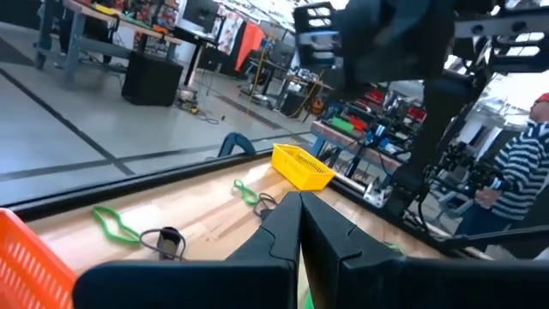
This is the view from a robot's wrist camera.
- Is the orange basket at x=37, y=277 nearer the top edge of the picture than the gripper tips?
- no
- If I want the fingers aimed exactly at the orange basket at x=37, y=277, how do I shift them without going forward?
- left by 19.2 centimeters, down by 10.2 centimeters
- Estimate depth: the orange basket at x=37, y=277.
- about 20.9 centimeters
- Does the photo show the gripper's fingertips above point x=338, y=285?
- yes
